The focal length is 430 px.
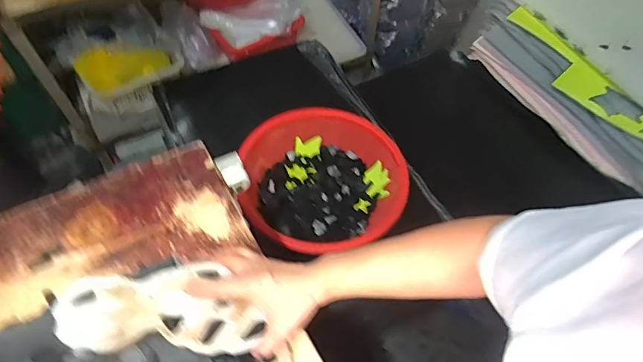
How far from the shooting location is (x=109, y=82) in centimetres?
146.5

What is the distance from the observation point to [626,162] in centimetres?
128.3

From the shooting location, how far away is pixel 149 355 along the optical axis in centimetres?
48.7

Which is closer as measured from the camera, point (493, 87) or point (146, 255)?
point (146, 255)

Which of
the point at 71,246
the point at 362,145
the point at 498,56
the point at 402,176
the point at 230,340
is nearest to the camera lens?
the point at 230,340

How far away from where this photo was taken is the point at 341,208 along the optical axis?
3.485 feet

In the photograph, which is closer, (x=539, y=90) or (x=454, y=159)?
(x=539, y=90)

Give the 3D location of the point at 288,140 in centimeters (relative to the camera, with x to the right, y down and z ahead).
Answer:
(-8.9, -10.9, 116.3)

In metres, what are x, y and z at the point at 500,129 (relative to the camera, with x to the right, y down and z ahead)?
(0.642, -0.185, 1.549)

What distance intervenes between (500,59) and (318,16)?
741 mm

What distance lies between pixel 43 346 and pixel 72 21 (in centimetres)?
143.7

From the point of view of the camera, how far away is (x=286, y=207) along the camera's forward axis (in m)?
1.05

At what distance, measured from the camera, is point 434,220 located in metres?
1.16

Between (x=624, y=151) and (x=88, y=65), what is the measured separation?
1694 mm

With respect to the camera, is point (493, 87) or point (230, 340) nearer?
point (230, 340)

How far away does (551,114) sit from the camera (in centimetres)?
143.7

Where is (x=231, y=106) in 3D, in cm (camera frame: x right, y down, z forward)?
(-28.4, -23.3, 135.8)

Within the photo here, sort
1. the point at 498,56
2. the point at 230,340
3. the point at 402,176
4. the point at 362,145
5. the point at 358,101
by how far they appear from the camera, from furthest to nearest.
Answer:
the point at 498,56
the point at 358,101
the point at 362,145
the point at 402,176
the point at 230,340

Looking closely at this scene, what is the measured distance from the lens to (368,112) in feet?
4.16

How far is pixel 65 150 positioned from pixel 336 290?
1640 millimetres

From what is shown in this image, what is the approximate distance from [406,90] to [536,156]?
1.749 ft

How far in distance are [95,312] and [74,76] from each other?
1.26m

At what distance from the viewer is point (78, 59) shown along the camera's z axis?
55.23 inches
